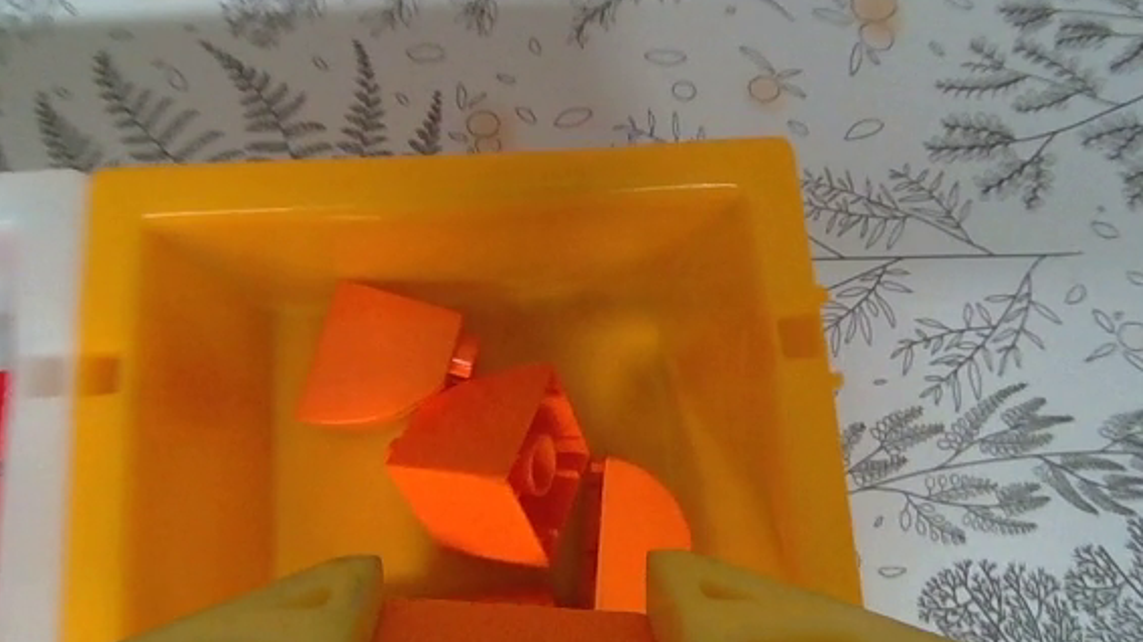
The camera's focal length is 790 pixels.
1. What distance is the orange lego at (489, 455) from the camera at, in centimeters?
15.7 cm.
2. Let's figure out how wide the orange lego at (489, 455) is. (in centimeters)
4.0 cm.
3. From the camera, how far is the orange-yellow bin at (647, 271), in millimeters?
175 mm.
